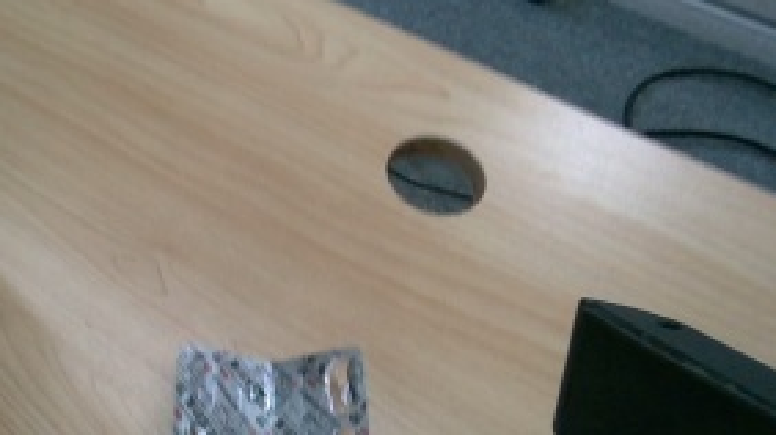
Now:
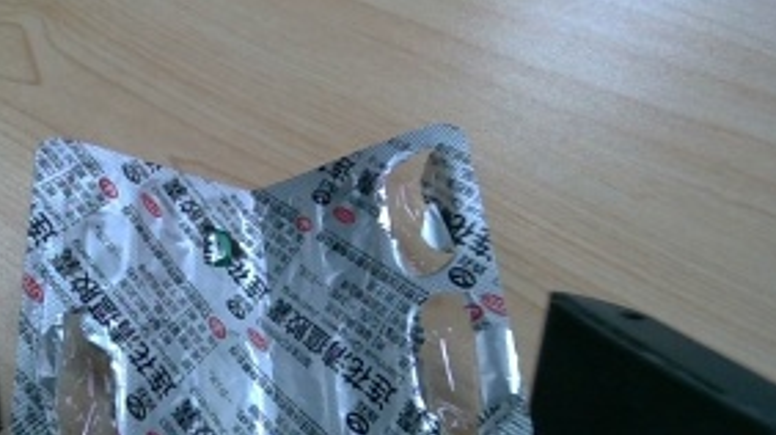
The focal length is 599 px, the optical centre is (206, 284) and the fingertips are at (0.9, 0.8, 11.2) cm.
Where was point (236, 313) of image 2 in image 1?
[260, 424]
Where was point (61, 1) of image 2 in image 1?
[176, 246]
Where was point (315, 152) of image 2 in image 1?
[303, 340]
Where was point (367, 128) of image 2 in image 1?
[331, 327]
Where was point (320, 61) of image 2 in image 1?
[310, 288]
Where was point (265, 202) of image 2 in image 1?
[277, 369]
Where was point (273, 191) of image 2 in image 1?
[281, 364]
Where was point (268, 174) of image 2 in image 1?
[279, 350]
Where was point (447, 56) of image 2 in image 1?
[378, 288]
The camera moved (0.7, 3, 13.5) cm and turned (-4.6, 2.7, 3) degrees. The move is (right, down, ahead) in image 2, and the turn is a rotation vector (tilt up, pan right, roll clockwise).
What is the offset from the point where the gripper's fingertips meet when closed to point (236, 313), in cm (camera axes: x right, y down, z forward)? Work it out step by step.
In image 1: (260, 424)
Lens distortion: small
Without the rotation = (260, 424) rotated by (4.6, -2.7, -3) degrees = (237, 372)
Disparity in y = 372 - 313 = 59 px
Pixels from centre = 372 - 284 = 88 px
Depth = (focal length * move down - pixels from centre * move ahead) / disparity = (599 * 3 - 88 * 13.5) / 59 = (1797 - 1188) / 59 = 609 / 59 = 10.3 cm
Right of the camera = (x - centre x) * depth / focal length = (236 - 206) * 10.3 / 599 = 0.5 cm
Down from the camera = (y - centre y) * depth / focal length = (313 - 284) * 10.3 / 599 = 0.5 cm
Offset = (right, down, depth) - fingertips = (0.5, 0.5, 10.3) - (0.9, 0.8, 11.2) = (-0.4, -0.3, -0.9) cm
Between the fingers? yes
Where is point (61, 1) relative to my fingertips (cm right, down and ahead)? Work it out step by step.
In image 1: (176, 246)
Lens distortion: small
Without the rotation = (176, 246) rotated by (4.6, -2.7, -3) degrees = (144, 200)
Disparity in y = 200 - 1 = 199 px
Pixels from centre = 200 - 284 = -84 px
Depth = (focal length * move down - pixels from centre * move ahead) / disparity = (599 * 3 - (-84) * 13.5) / 199 = (1797 - (-1134)) / 199 = 2931 / 199 = 14.7 cm
Right of the camera = (x - centre x) * depth / focal length = (61 - 206) * 14.7 / 599 = -3.6 cm
Down from the camera = (y - centre y) * depth / focal length = (1 - 284) * 14.7 / 599 = -6.9 cm
Offset = (right, down, depth) - fingertips = (-3.6, -6.9, 14.7) - (0.9, 0.8, 11.2) = (-4.5, -7.7, 3.5) cm
Between the fingers? no
